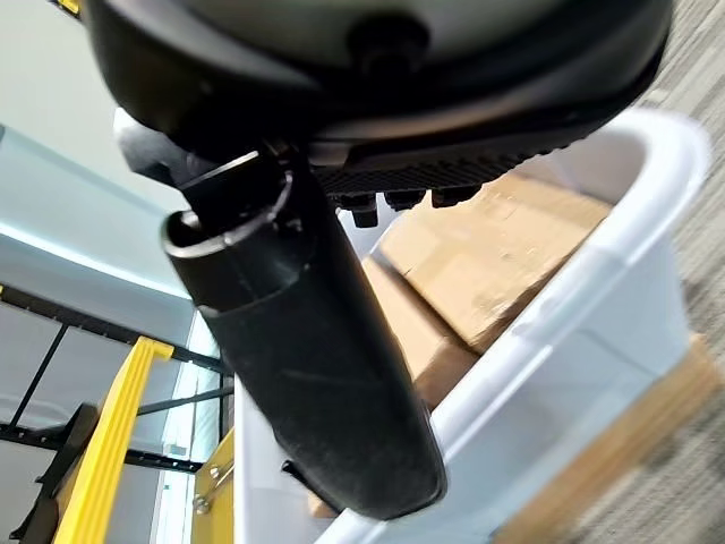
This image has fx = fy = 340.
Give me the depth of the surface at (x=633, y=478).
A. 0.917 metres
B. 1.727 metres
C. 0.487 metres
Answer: C. 0.487 metres
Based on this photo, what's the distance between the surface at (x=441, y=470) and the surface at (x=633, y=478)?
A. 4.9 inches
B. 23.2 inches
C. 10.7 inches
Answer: B. 23.2 inches
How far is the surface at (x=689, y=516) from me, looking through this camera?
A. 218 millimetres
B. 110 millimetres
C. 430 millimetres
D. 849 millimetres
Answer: C. 430 millimetres
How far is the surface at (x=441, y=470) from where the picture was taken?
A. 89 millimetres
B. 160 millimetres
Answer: A. 89 millimetres
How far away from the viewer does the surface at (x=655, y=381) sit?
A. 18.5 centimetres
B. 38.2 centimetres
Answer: B. 38.2 centimetres
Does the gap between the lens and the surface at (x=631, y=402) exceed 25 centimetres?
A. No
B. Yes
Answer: B. Yes
